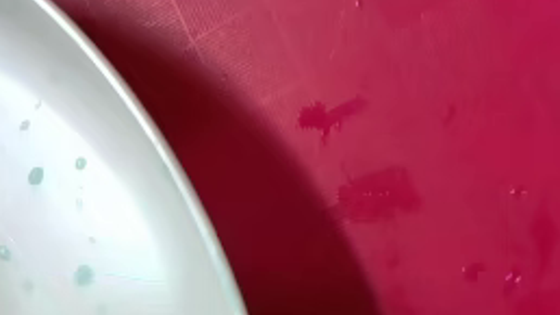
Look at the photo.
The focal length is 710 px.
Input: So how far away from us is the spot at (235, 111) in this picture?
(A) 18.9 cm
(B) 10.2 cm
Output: (B) 10.2 cm
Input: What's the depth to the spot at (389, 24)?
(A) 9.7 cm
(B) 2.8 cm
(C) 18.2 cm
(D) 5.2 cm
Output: (A) 9.7 cm
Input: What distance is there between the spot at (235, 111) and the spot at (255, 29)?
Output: 1.2 cm
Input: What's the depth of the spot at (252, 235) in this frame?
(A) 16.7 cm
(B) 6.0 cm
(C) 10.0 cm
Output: (C) 10.0 cm
